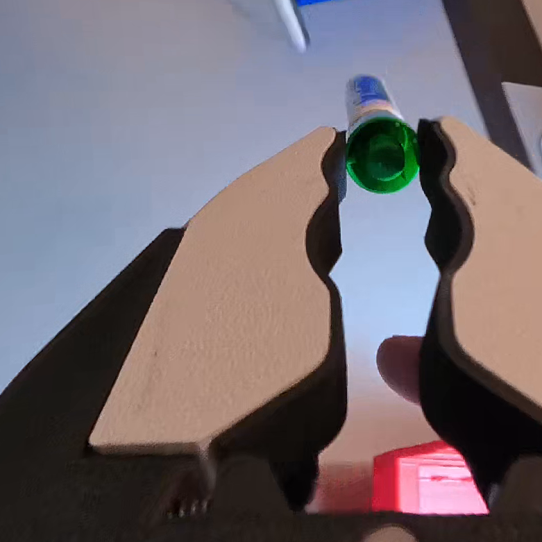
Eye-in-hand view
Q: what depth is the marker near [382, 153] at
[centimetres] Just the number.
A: 12.4
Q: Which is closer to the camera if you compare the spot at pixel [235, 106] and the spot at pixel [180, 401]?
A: spot at pixel [180, 401]
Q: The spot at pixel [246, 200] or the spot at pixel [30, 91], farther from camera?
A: spot at pixel [30, 91]
